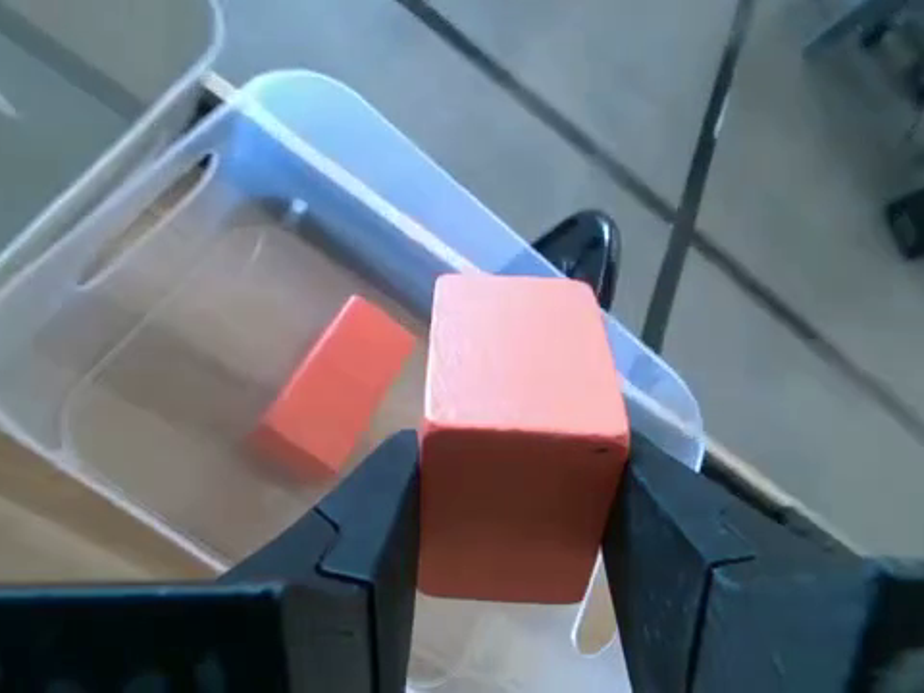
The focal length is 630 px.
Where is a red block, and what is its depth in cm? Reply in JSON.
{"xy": [522, 455], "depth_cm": 8.7}
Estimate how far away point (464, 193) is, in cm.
20.6
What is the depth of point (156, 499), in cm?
20.6
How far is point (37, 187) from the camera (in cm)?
22.0
